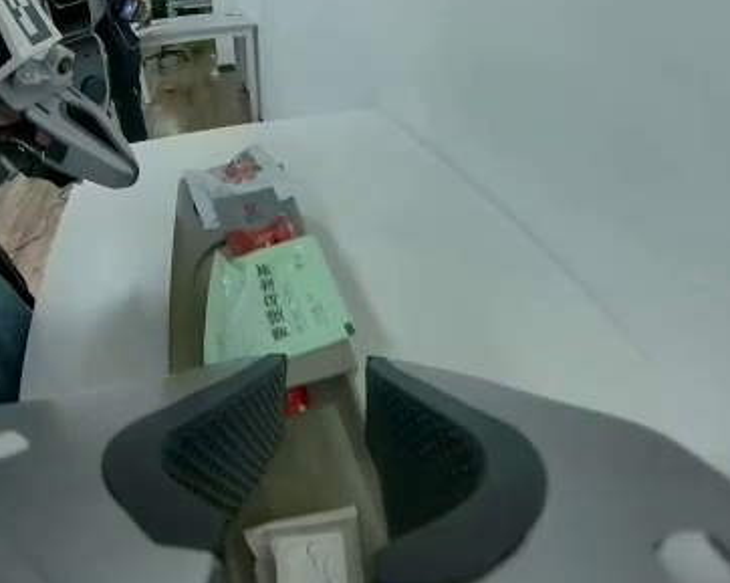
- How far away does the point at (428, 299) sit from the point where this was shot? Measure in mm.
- Approximately 321 mm
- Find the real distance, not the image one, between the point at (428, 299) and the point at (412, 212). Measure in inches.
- Approximately 5.3 in
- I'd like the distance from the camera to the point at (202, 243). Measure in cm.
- Approximately 23.7 cm
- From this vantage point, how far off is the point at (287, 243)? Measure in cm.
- Approximately 23.7 cm
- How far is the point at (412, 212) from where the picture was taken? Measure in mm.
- Approximately 397 mm
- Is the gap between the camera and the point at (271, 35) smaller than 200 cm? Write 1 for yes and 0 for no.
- 1
